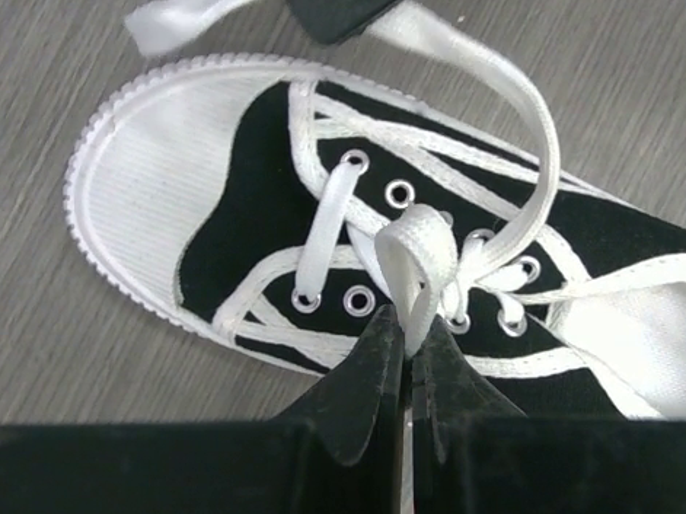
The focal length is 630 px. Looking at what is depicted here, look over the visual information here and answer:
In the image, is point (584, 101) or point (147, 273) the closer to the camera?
point (147, 273)

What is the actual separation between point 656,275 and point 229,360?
14.6 cm

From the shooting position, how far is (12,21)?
0.229 m

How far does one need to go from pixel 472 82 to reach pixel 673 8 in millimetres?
83

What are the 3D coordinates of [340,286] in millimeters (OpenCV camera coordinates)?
(0, 8, 177)

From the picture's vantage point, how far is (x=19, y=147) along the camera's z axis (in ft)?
0.756

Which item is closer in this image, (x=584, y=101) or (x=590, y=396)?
(x=590, y=396)

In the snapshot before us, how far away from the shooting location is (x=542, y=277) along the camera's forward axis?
0.159m

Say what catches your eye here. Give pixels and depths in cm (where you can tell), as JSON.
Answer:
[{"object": "shoe", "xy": [222, 184], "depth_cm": 19.0}, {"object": "lace", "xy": [417, 264]}]

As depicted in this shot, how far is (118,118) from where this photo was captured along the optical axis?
0.190m

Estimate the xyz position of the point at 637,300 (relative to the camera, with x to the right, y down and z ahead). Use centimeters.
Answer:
(9.1, 1.4, 18.6)

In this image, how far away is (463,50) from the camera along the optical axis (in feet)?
0.415

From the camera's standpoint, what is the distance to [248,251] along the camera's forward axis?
0.187m

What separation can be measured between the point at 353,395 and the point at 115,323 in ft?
0.529

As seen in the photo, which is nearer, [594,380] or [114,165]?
[594,380]

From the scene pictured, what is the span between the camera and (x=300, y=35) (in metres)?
0.226

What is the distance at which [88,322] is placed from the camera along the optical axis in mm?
232

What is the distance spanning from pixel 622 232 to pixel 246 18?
149 mm
